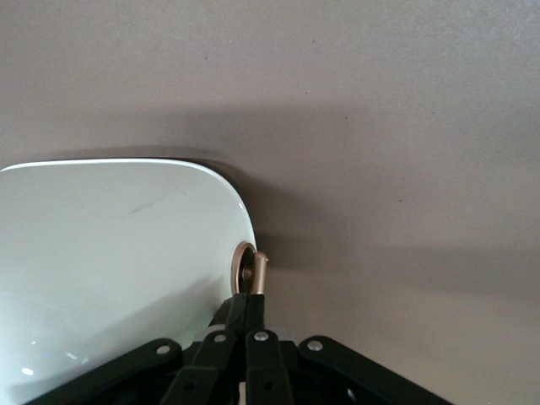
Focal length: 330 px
[request] How far would I have to move to get from the button @ (x=251, y=272) to the point at (x=122, y=24) in a straight line in inches?
[reply] roughly 7.1 inches
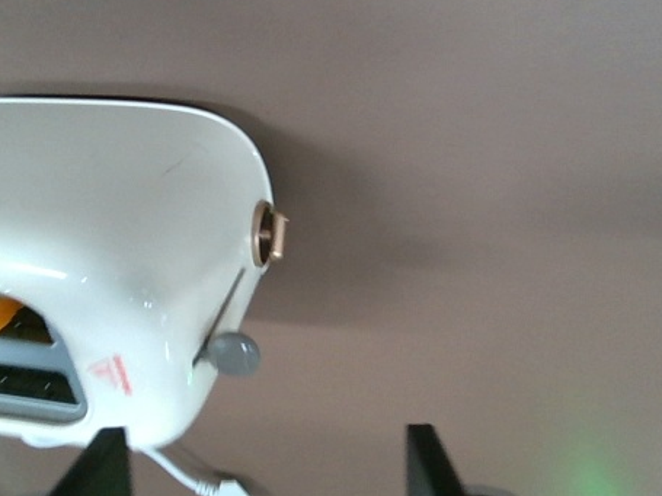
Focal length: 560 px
[request] How far would I have to move to get from the point at (x=266, y=457) to the toaster button @ (x=230, y=355) in a straight line in inches?
[reply] roughly 12.9 inches
